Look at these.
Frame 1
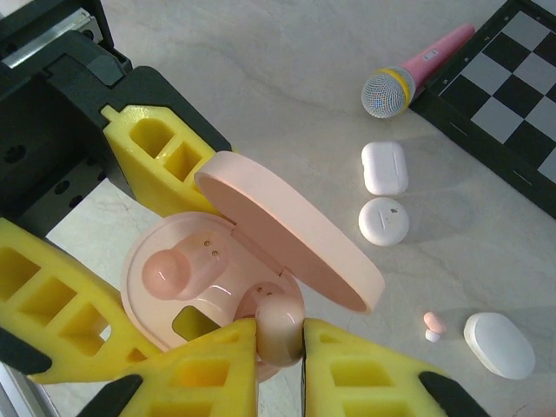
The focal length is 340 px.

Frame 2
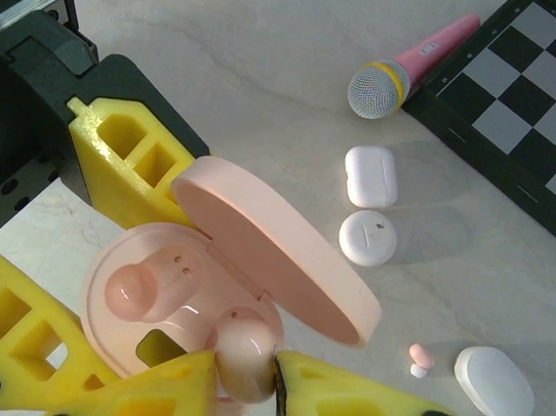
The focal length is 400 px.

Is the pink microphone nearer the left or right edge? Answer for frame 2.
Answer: right
